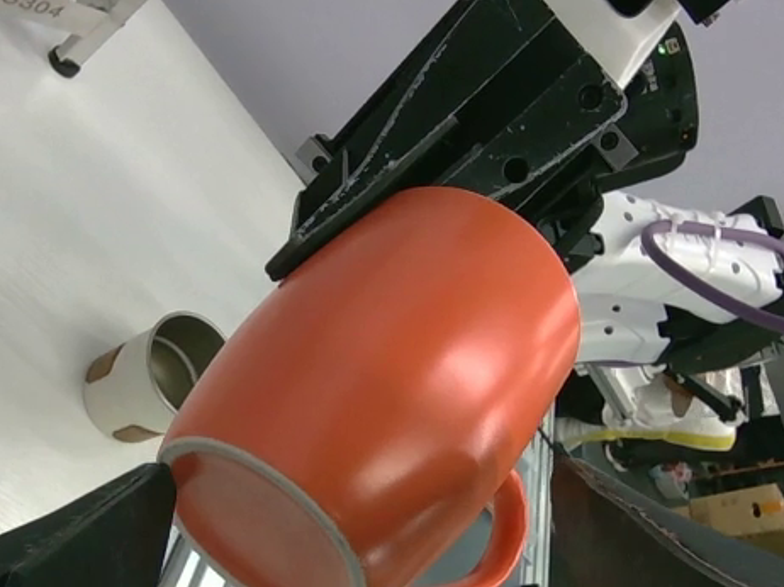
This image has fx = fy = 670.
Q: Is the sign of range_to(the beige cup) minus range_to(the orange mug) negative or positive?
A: positive
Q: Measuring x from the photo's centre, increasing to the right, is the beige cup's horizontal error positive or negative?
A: negative
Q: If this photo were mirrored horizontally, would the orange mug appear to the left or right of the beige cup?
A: left
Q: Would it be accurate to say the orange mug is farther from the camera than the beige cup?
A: no
